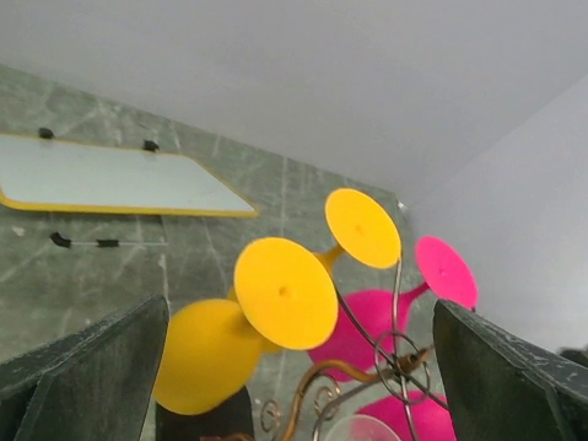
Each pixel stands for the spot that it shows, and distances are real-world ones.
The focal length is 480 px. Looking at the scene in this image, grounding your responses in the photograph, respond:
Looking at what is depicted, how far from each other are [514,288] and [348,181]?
407 millimetres

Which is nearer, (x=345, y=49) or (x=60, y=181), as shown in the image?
(x=60, y=181)

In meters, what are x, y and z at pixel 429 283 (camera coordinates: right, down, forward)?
(0.114, 0.053, 0.399)

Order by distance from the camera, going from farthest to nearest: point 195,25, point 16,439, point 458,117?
1. point 458,117
2. point 195,25
3. point 16,439

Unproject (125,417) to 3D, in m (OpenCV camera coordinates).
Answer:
(-0.041, 0.048, 0.116)

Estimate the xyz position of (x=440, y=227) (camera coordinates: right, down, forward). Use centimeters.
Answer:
(33.5, 1.7, 109.4)

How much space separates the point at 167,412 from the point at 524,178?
794 mm

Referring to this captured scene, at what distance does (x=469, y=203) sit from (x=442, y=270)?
0.675 meters

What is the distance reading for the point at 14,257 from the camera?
550 mm

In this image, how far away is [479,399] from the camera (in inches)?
3.94

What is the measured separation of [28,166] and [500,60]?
75.2cm

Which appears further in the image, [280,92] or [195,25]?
[280,92]

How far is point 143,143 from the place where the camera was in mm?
766

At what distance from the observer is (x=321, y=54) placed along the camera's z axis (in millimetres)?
775

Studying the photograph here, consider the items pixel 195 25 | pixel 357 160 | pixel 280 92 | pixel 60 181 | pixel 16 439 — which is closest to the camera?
pixel 16 439

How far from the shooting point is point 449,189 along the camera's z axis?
3.588ft

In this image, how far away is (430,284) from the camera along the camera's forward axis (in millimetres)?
400

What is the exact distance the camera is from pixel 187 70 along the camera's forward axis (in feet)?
2.499

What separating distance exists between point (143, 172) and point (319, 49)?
34.2cm

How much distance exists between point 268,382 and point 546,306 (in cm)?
54.7

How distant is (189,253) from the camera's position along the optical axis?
0.700 metres

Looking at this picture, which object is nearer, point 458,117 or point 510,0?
point 510,0

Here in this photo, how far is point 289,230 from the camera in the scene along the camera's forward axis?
2.821ft
